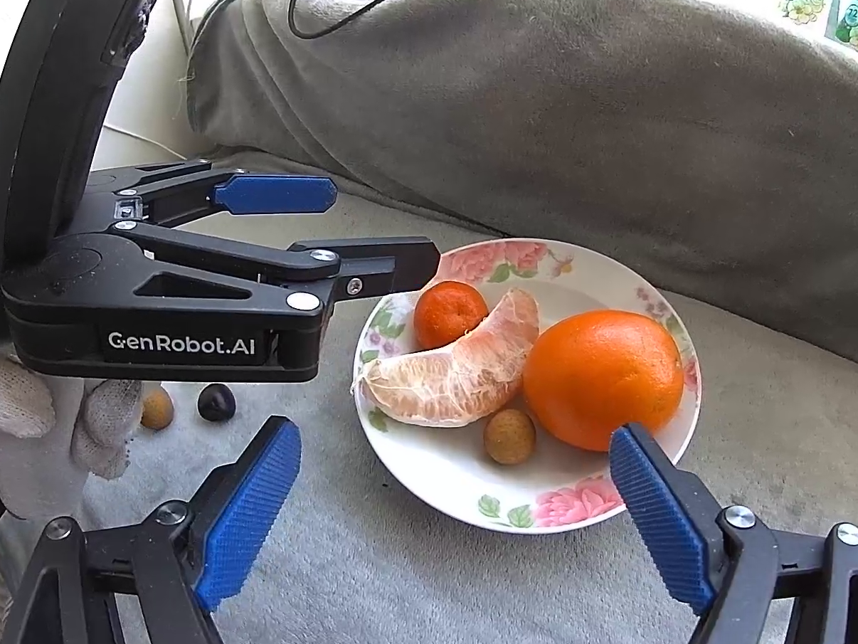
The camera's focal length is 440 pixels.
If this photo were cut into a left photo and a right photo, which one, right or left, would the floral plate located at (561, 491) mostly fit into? Right.
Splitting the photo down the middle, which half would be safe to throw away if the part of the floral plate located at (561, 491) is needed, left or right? Left.
